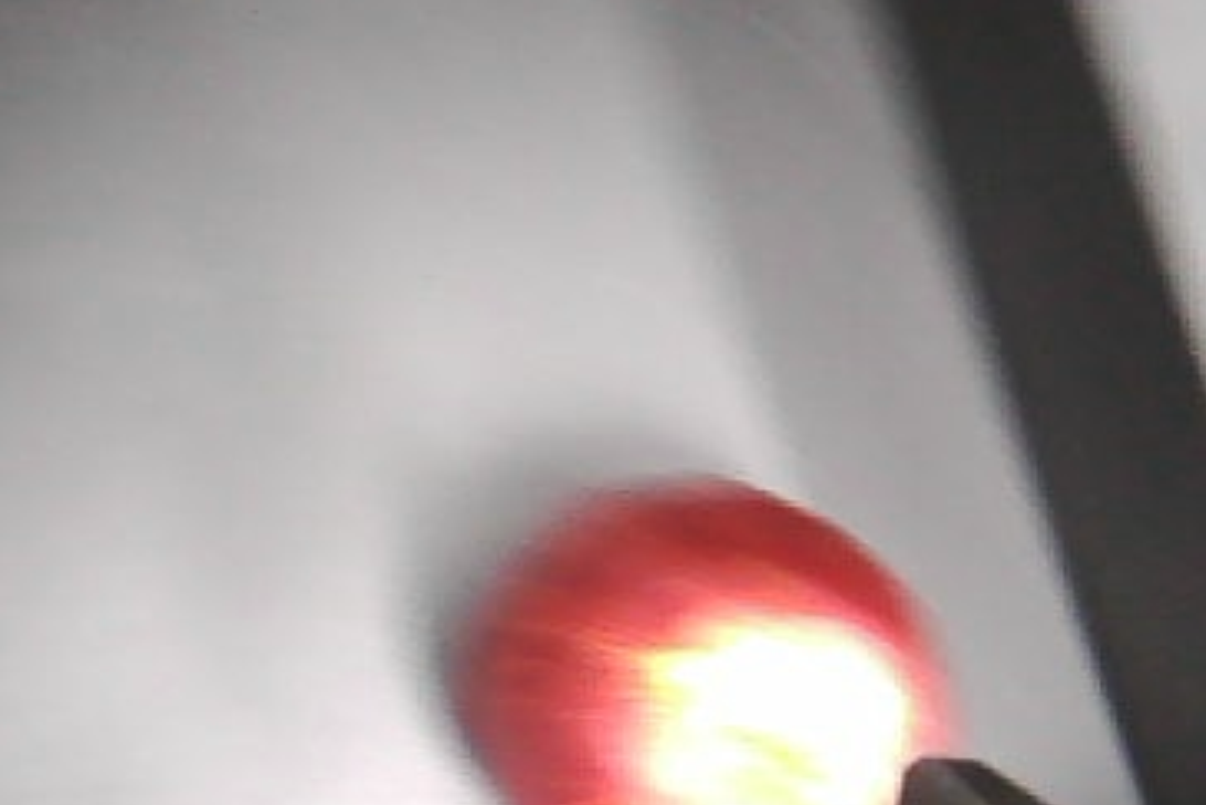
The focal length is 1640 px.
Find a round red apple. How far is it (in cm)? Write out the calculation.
Location: (700, 680)
Edge pixels: (494, 771), (913, 604)
Span in the image = √((913 − 494)² + (771 − 604)²) = 451 px
Actual span ≈ 6.8 cm
Distance from the camera = focal length × actual span / span in the image = 1640 × 6.8 / 451 = 24.7 cm
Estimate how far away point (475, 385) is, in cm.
31.8
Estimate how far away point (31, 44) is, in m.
0.313
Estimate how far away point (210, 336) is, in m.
0.315
